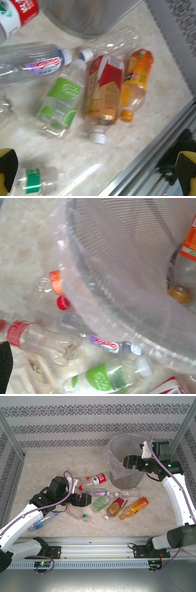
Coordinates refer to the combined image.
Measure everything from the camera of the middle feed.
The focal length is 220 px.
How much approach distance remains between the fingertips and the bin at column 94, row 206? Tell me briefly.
14.1 cm forward.

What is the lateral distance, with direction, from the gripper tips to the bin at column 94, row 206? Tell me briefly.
Around 1.1 cm to the left.

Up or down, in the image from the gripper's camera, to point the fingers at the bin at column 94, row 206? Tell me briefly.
Up.

